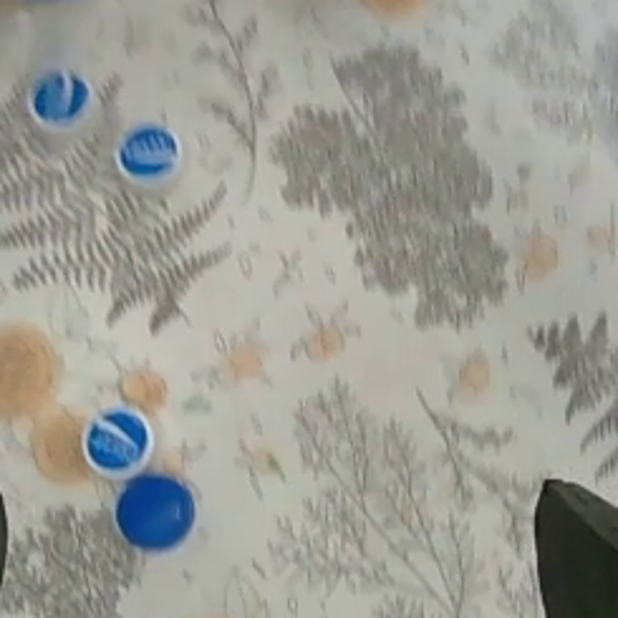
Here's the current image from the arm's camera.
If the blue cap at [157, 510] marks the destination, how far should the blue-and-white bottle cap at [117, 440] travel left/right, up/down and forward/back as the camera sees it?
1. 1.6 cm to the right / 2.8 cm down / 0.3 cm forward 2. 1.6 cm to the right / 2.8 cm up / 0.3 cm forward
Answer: 1.
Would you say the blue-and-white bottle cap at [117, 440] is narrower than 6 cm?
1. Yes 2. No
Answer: 1.
